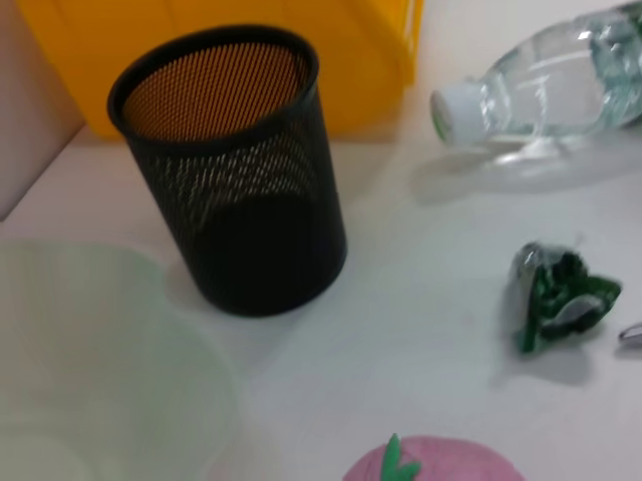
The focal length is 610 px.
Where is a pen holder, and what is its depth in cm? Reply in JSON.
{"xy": [240, 169], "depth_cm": 22.5}
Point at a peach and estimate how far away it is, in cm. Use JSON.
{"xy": [432, 465], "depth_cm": 22.2}
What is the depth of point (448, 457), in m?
0.223
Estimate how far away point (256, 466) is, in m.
0.236
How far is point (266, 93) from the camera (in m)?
0.280
